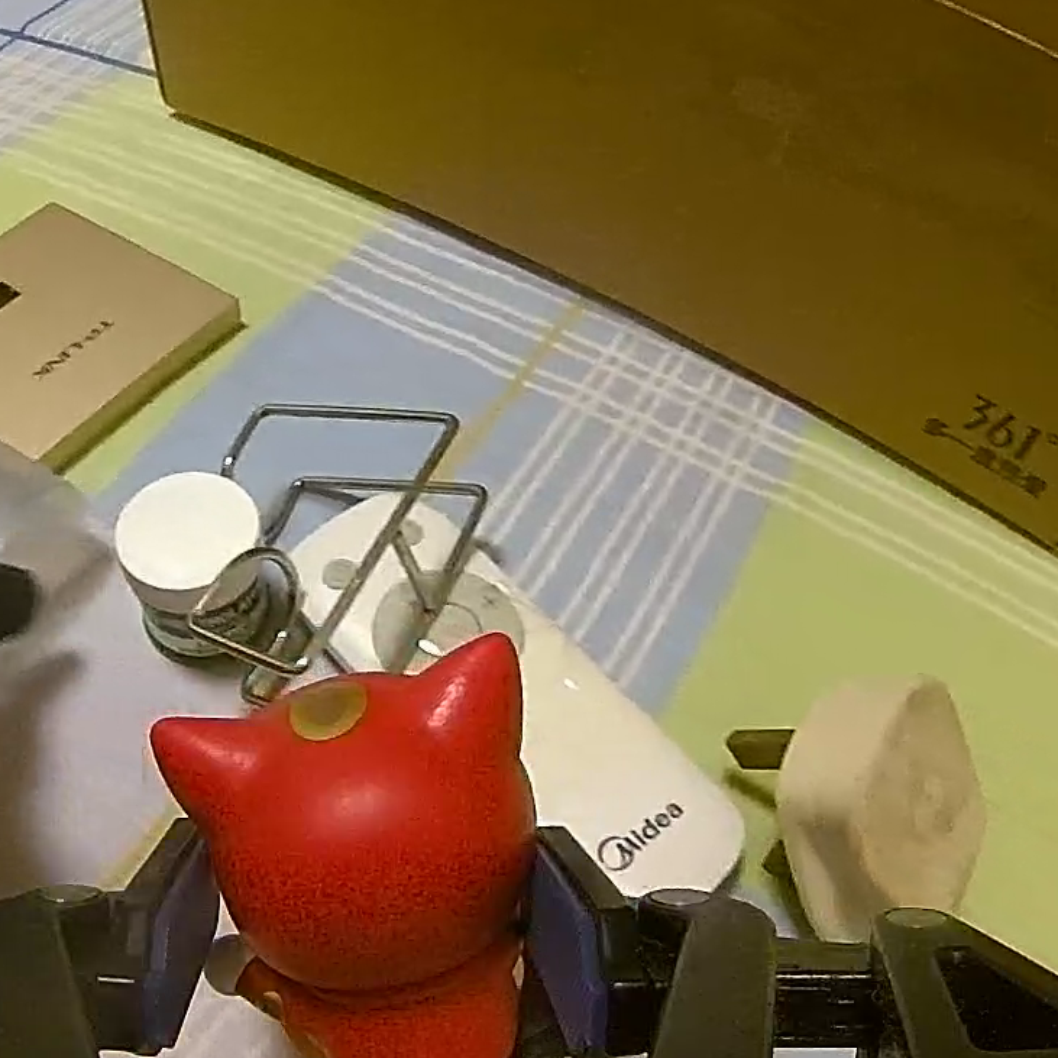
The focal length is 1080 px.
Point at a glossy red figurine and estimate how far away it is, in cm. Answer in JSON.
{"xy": [361, 814], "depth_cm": 11.5}
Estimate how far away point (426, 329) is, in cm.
30.1
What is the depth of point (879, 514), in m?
0.262
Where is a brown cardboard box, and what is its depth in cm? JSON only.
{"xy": [803, 55], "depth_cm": 20.1}
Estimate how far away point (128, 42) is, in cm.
40.2
